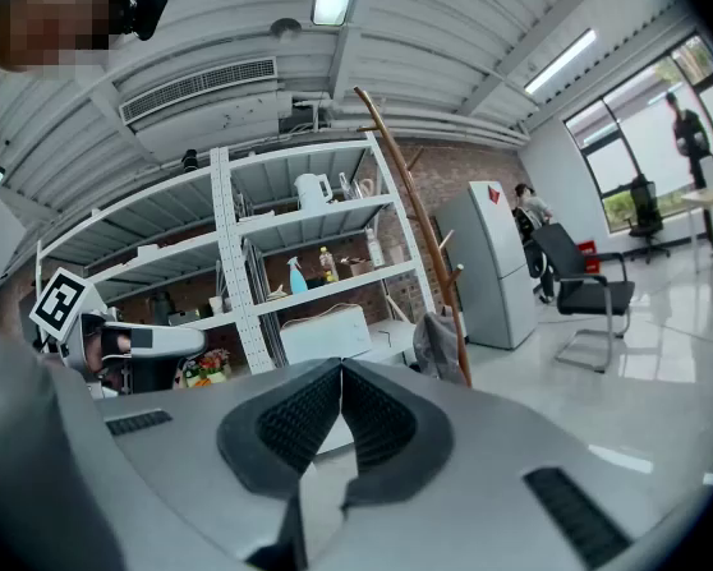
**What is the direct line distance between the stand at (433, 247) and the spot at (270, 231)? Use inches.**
Approximately 35.1 inches.

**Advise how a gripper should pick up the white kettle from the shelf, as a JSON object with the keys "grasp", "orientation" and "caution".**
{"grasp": "close firmly around the handle", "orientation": "keep it upright while lifting and moving", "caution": "it may hold hot water, so move slowly and avoid bumping nearby items"}

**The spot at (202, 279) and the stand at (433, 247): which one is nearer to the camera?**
The stand at (433, 247) is the nearer one.

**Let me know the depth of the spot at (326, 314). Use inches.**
41.5 inches.

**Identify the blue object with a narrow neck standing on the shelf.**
It is a blue spray bottle.

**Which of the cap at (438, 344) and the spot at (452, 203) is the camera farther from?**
Farther: the spot at (452, 203)

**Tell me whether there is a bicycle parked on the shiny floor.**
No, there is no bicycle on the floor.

